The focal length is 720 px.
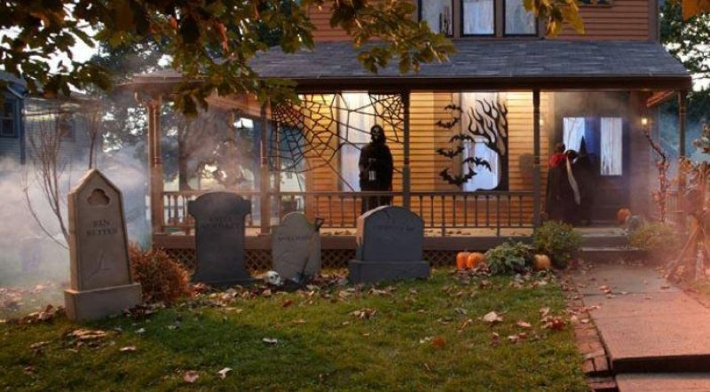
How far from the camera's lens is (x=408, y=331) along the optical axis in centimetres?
725

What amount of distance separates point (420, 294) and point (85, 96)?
852 inches

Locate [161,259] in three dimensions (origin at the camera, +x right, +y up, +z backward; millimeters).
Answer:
(-2582, -849, -9641)

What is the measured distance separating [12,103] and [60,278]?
16594mm

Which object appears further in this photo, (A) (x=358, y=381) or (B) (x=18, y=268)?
(B) (x=18, y=268)

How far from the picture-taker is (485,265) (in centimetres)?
1161

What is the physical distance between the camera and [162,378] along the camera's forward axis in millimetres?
5996

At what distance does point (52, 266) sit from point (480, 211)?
1055 cm

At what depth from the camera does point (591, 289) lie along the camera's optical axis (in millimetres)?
9750

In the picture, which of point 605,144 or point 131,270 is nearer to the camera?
point 131,270

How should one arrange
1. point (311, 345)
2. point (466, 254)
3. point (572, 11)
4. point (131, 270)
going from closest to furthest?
1. point (572, 11)
2. point (311, 345)
3. point (131, 270)
4. point (466, 254)

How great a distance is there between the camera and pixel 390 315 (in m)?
7.98

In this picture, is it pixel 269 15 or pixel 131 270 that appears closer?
pixel 269 15

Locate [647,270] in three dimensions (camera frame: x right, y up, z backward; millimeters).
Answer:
(4742, -1202, -11688)

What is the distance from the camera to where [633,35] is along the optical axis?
1727 cm

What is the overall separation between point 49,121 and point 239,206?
1462 centimetres

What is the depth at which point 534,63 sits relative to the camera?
14.9 metres

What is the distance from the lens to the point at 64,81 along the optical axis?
5559 mm

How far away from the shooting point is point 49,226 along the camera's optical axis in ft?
74.2

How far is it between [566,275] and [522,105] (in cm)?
640

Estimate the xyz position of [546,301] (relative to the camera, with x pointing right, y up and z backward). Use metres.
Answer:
(2.26, -1.25, -8.50)

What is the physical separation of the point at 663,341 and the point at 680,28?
96.4 ft

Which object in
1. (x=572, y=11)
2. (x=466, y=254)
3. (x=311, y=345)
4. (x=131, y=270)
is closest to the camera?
(x=572, y=11)
